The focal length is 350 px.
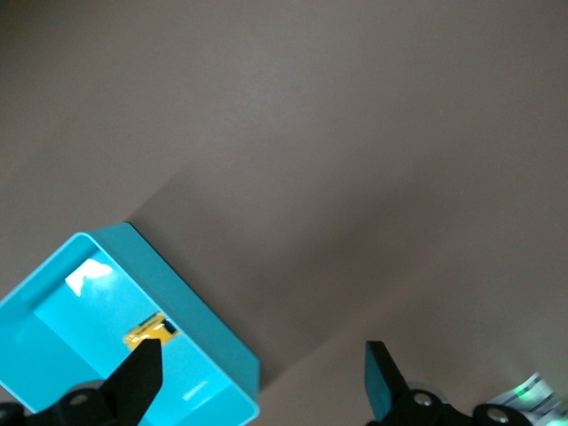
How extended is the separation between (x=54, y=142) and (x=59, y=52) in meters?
0.12

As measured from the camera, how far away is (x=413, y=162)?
0.46 metres

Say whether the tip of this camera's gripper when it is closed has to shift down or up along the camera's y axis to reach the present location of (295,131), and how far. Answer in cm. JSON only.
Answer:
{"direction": "up", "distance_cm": 17.6}

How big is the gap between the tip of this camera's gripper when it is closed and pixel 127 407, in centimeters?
6.5

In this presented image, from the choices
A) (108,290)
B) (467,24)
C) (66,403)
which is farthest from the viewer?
(108,290)

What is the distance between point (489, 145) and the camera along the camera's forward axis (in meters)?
0.45

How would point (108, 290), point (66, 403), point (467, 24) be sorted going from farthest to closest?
point (108, 290) > point (467, 24) > point (66, 403)

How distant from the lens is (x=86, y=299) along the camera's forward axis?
530 mm

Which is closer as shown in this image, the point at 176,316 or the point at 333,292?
the point at 176,316

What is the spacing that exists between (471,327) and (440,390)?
0.371 feet

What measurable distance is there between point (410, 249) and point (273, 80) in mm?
299

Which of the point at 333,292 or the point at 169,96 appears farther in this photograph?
the point at 333,292

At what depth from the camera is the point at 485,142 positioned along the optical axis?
45.2 centimetres

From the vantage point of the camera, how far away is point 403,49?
43.3cm

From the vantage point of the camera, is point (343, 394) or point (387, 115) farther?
point (343, 394)

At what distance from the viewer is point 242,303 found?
51.7 cm

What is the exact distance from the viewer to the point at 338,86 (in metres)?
0.45

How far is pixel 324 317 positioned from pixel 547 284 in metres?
0.32

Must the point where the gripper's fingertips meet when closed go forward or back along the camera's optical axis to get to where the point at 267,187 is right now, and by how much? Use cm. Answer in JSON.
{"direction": "forward", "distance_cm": 31.4}

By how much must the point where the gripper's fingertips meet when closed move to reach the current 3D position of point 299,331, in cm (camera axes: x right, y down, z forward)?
(3.0, 11.2, 35.8)

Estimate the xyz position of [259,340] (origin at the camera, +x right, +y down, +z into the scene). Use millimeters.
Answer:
(-42, 190, 528)

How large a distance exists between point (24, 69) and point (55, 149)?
0.11m

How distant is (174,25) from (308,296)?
1.350 ft

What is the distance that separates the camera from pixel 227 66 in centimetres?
44.7

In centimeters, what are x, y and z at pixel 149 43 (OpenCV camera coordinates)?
(-17.9, -22.7, 44.5)

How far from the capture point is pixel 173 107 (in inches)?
18.13

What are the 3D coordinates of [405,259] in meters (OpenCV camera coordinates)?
(0.169, 0.061, 0.491)
